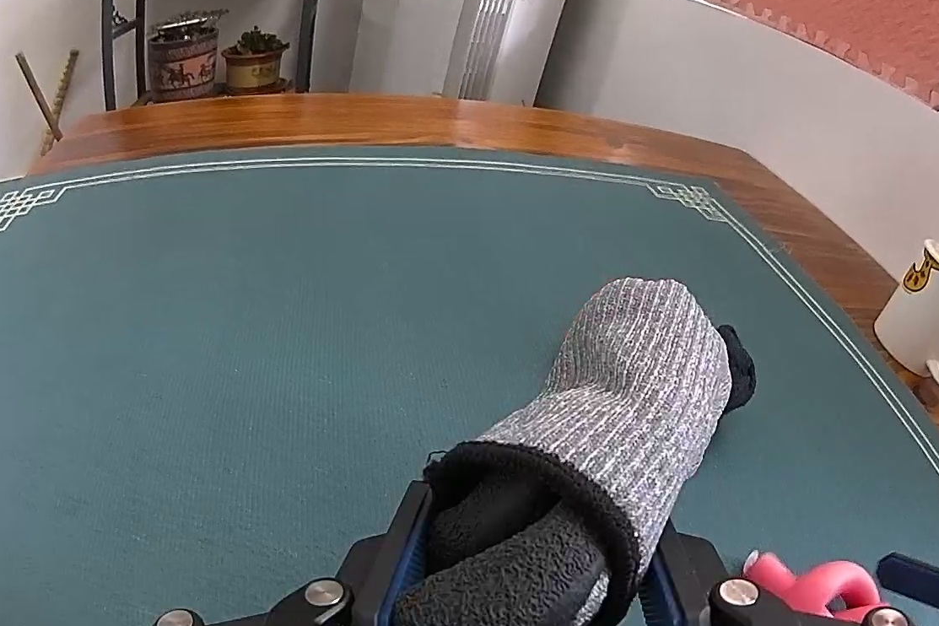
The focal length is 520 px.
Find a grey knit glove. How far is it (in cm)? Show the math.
Position in the image: (555, 509)
Endpoints: (480, 438), (658, 540)
Apparent span = sqrt((658 - 480)^2 + (540 - 438)^2) = 205 px
Physical span: about 3.9 cm
Distance = focal length * physical span / apparent span = 520 * 3.9 / 205 = 9.9 cm
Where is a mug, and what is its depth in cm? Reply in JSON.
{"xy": [935, 310], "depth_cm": 34.3}
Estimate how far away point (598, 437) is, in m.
0.10
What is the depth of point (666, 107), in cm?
95.7
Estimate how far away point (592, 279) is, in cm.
33.7
